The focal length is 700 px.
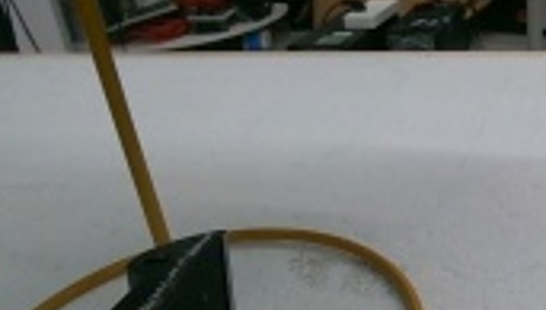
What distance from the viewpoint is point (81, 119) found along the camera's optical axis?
1.708ft

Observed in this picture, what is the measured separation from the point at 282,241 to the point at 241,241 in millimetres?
18

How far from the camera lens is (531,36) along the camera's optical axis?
1.851 meters

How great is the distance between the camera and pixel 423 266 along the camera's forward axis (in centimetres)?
26.9

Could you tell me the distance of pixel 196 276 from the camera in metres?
0.088

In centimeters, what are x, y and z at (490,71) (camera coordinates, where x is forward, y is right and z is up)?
(47.4, 15.0, 5.9)

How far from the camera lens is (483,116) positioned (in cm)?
40.3

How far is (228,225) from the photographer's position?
0.333m

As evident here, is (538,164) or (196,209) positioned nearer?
(538,164)

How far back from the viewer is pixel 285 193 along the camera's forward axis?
0.353 m

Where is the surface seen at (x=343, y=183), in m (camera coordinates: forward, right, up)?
(0.352, 0.036, -0.014)

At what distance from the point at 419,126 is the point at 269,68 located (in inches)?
7.48

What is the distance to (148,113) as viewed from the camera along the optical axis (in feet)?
1.669

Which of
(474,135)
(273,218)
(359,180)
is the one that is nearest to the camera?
(273,218)

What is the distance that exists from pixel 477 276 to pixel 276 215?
11.0cm

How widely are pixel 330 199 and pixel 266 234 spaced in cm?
4.5

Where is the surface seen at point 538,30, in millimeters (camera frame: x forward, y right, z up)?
(1840, 717, 345)

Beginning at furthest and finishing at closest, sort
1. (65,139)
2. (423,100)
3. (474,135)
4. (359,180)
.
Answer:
(65,139) > (423,100) > (474,135) > (359,180)

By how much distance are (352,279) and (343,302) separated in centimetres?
1.5

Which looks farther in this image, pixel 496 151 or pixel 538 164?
pixel 496 151

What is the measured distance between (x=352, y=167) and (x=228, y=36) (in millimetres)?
2530

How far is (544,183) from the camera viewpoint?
31.3 cm

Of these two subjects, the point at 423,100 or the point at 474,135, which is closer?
the point at 474,135
